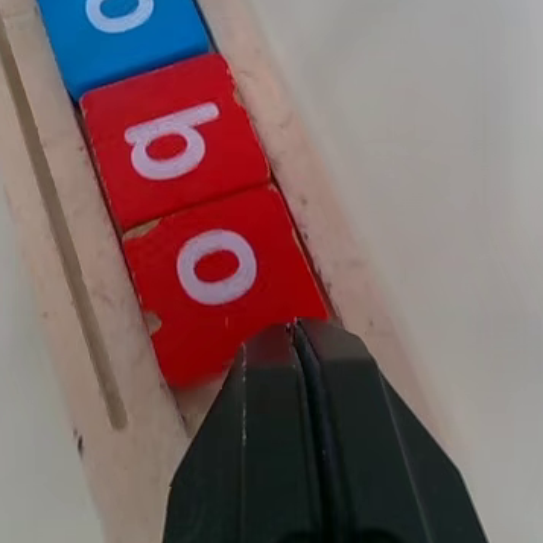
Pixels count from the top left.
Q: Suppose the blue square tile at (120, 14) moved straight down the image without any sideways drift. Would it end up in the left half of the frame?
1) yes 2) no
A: 1) yes
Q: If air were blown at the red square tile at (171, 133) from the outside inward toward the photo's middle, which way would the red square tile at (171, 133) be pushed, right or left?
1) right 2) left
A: 1) right
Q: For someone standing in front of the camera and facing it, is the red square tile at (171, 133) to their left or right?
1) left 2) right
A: 2) right
